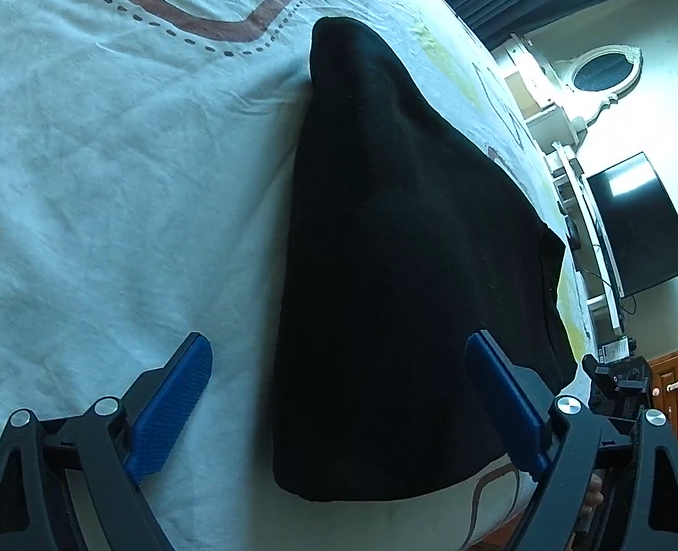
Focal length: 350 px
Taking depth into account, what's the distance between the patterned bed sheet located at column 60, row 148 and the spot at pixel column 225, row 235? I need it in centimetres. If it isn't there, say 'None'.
I get 7.5 centimeters.

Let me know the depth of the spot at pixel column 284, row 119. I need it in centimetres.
Roughly 17.5 centimeters from the viewpoint.

